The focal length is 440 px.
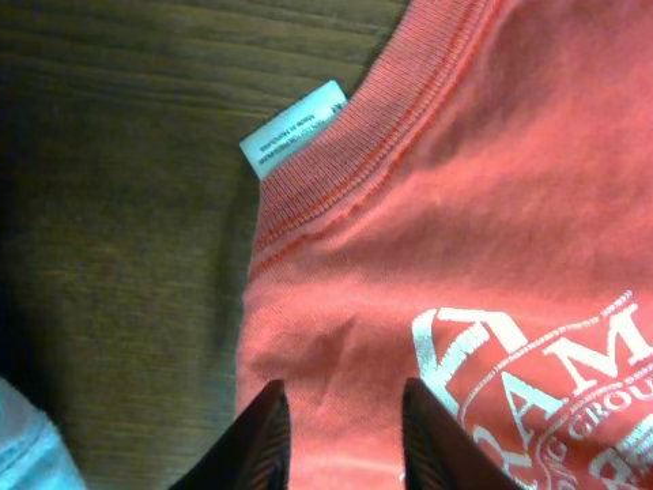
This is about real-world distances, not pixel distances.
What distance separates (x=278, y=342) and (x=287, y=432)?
40 mm

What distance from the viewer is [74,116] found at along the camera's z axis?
13.1 centimetres

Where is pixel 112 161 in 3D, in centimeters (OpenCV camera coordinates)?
(-6.3, -2.5, 13.4)

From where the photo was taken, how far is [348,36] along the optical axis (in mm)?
125

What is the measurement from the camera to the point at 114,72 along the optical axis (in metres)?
0.13

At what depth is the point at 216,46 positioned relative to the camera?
0.13 meters

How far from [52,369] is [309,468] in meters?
0.09

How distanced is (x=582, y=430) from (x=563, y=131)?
0.315ft

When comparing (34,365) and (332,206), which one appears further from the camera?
(34,365)

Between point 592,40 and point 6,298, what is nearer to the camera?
point 592,40

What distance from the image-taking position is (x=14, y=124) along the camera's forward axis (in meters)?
0.13

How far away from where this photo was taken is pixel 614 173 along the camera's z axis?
12.1 cm

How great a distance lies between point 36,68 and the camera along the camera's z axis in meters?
0.13

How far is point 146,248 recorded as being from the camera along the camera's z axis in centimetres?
13.9

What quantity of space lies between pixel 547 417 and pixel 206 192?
129 millimetres

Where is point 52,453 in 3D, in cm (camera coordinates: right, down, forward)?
(-6.2, 4.8, 10.3)
